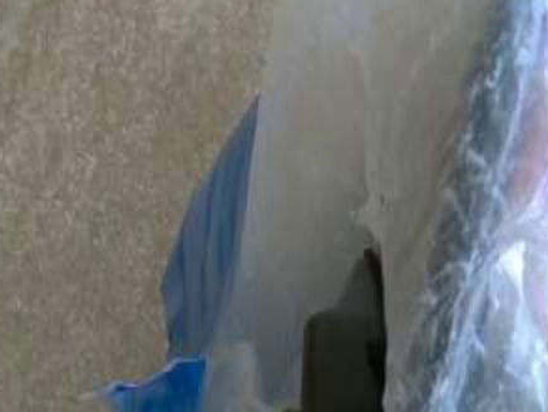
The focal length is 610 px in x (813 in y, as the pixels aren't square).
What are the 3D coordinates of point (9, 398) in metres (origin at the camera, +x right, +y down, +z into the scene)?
(-0.162, 0.089, 0.384)

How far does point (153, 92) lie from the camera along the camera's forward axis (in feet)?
1.453

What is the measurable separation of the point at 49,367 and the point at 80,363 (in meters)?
0.019

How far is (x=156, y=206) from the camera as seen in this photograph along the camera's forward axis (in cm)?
42.5

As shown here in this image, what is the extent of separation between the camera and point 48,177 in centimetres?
41.9

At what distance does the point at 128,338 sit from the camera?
1.320 feet

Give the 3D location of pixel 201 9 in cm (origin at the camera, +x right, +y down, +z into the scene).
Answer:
(-5.0, -10.5, 46.2)

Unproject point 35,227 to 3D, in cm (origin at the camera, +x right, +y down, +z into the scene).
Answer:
(-15.2, 1.1, 41.1)

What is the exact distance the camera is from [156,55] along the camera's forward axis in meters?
0.449

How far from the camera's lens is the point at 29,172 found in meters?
0.418

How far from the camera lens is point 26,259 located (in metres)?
0.405

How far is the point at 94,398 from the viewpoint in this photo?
391mm

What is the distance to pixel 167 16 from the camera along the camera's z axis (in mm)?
457

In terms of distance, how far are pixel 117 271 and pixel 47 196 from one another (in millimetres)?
58
